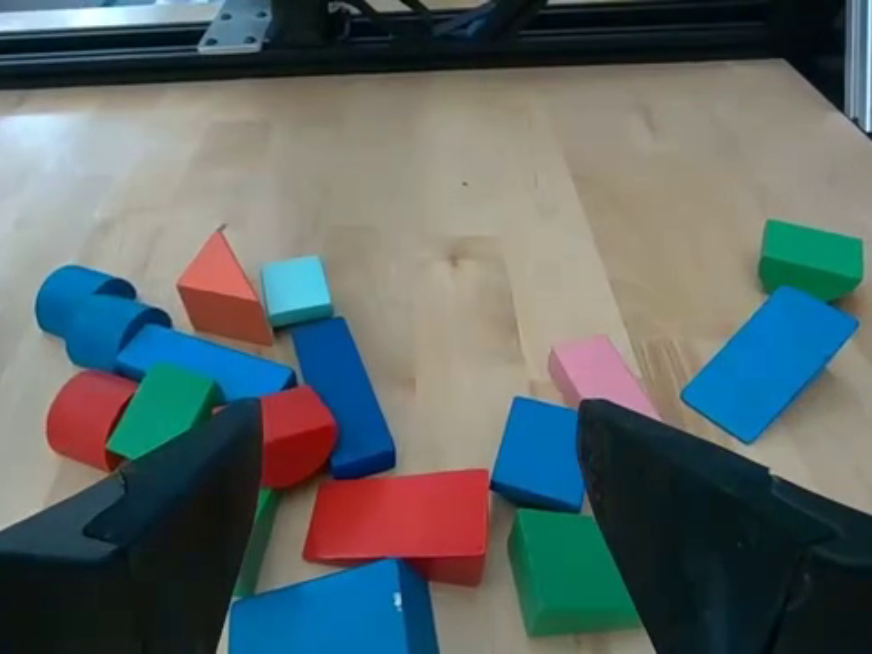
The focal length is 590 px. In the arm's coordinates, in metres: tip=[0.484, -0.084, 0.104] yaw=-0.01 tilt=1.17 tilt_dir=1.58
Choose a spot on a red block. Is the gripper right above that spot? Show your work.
Red block: pixel (415, 516)
Spot straight below the gripper: (412, 610)
Gap right in the picture ~ 0.003 m
Gap up in the picture ~ 0.031 m
Picture right, in the arm's axes = (cos(yaw), sin(yaw)) = (cos(-0.01), sin(-0.01)) = (1.000, -0.010)
Picture up, in the arm's axes = (-sin(yaw), cos(yaw)) = (0.010, 1.000)
Move = gap right * picture right + gap up * picture up = 0.003 * (1.000, -0.010) + 0.031 * (0.010, 1.000) = (0.003, 0.031) m
New position = tip + move = (0.484, -0.084) + (0.003, 0.031) = (0.487, -0.053) m
Length of the move = sqrt(0.003**2 + 0.031**2) = 0.031 m
Lined up (within 0.02 m)? 0.031 >= 0.02, so no
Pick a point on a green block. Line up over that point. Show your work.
Green block: pixel (809, 257)
Spot straight below the gripper: (412, 610)
Gap right in the picture ~ 0.182 m
Gap up in the picture ~ 0.144 m
Picture right, in the arm's axes = (cos(yaw), sin(yaw)) = (cos(-0.01), sin(-0.01)) = (1.000, -0.010)
Picture up, in the arm's axes = (-sin(yaw), cos(yaw)) = (0.010, 1.000)
Move = gap right * picture right + gap up * picture up = 0.182 * (1.000, -0.010) + 0.144 * (0.010, 1.000) = (0.183, 0.142) m
New position = tip + move = (0.484, -0.084) + (0.183, 0.142) = (0.667, 0.058) m
Length of the move = sqrt(0.183**2 + 0.142**2) = 0.232 m
Already lined up (within 0.02 m)? 0.232 >= 0.02, so no
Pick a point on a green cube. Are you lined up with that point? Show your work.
Green cube: pixel (175, 398)
Spot straight below the gripper: (412, 610)
Gap right in the picture ~ -0.085 m
Gap up in the picture ~ 0.078 m
Picture right, in the arm's axes = (cos(yaw), sin(yaw)) = (cos(-0.01), sin(-0.01)) = (1.000, -0.010)
Picture up, in the arm's axes = (-sin(yaw), cos(yaw)) = (0.010, 1.000)
Move = gap right * picture right + gap up * picture up = -0.085 * (1.000, -0.010) + 0.078 * (0.010, 1.000) = (-0.084, 0.079) m
New position = tip + move = (0.484, -0.084) + (-0.084, 0.079) = (0.400, -0.005) m
Length of the move = sqrt((-0.084)**2 + 0.079**2) = 0.115 m
Lined up (within 0.02 m)? 0.115 >= 0.02, so no
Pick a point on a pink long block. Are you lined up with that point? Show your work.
Pink long block: pixel (587, 366)
Spot straight below the gripper: (412, 610)
Gap right in the picture ~ 0.074 m
Gap up in the picture ~ 0.095 m
Picture right, in the arm's axes = (cos(yaw), sin(yaw)) = (cos(-0.01), sin(-0.01)) = (1.000, -0.010)
Picture up, in the arm's axes = (-sin(yaw), cos(yaw)) = (0.010, 1.000)
Move = gap right * picture right + gap up * picture up = 0.074 * (1.000, -0.010) + 0.095 * (0.010, 1.000) = (0.075, 0.094) m
New position = tip + move = (0.484, -0.084) + (0.075, 0.094) = (0.559, 0.010) m
Length of the move = sqrt(0.075**2 + 0.094**2) = 0.120 m
Lined up (within 0.02 m)? 0.120 >= 0.02, so no
